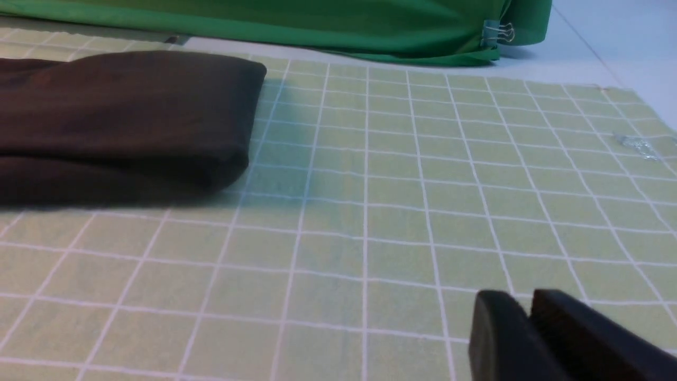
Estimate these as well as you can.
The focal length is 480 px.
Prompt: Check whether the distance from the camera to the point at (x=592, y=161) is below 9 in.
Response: Nope.

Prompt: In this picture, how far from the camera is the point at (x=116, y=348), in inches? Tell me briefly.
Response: The camera sees the point at (x=116, y=348) at a depth of 9.8 in.

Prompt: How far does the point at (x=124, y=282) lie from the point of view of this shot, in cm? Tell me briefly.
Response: The point at (x=124, y=282) has a depth from the camera of 28.3 cm.

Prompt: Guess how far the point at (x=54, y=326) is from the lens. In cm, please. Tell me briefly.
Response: The point at (x=54, y=326) appears at a camera distance of 25.6 cm.

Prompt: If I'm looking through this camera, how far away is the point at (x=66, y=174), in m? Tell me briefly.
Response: The range from the camera to the point at (x=66, y=174) is 0.315 m.

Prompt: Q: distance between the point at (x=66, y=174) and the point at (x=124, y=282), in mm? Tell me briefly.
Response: Measured in 3D, the distance from the point at (x=66, y=174) to the point at (x=124, y=282) is 90 mm.

